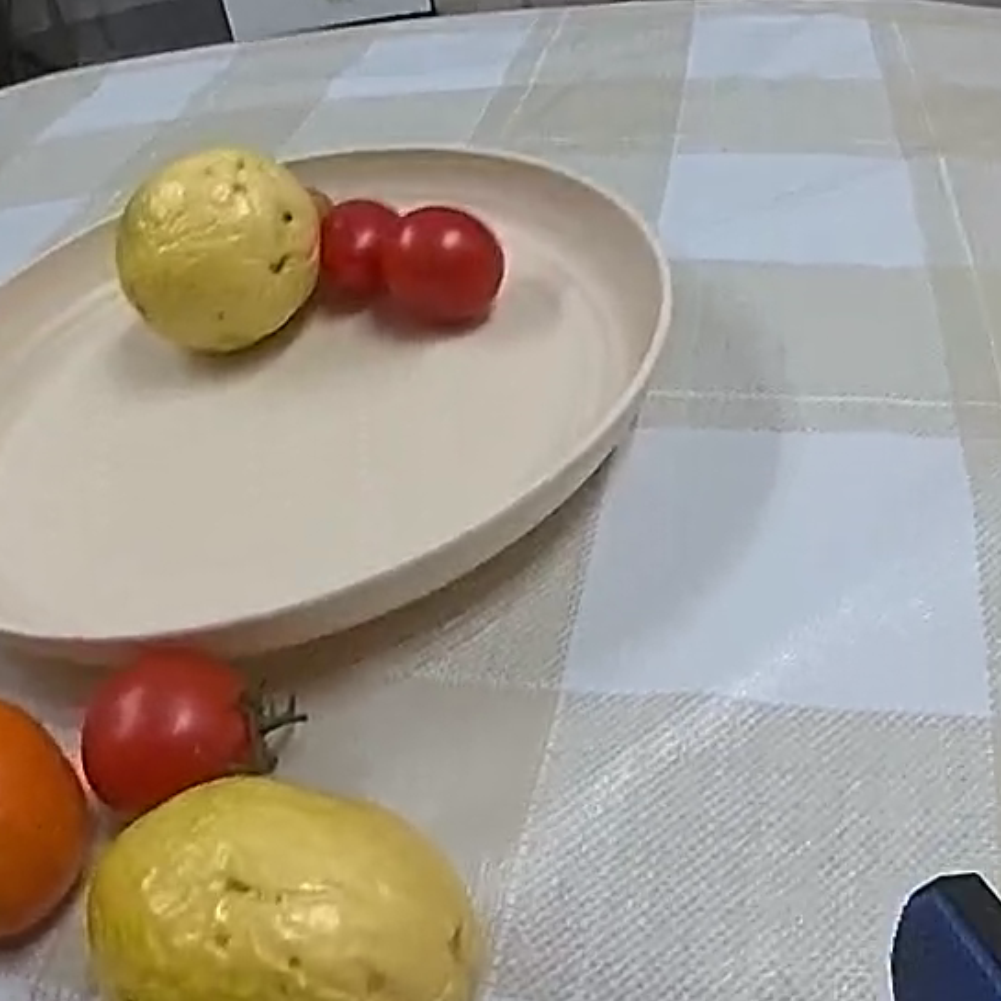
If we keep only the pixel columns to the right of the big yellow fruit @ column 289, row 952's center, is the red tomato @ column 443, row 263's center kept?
yes

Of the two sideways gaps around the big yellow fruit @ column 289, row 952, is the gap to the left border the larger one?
no

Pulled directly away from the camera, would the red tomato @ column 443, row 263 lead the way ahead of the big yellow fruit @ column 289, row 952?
yes

